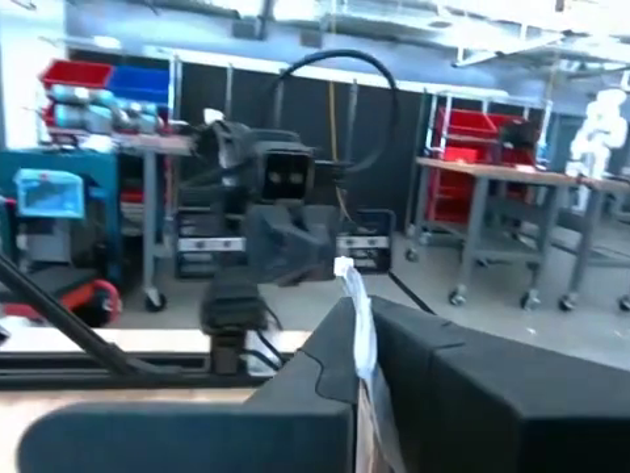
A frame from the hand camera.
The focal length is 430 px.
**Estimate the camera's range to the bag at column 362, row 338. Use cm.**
8.2 cm.

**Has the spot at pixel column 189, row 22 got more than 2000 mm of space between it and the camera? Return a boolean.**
True

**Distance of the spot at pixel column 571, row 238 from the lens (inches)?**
136.6 in.

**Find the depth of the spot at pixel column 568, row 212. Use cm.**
330.7 cm.

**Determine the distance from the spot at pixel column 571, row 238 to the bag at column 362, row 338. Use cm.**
399.0 cm.

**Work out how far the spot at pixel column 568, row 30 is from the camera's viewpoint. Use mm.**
4452 mm.

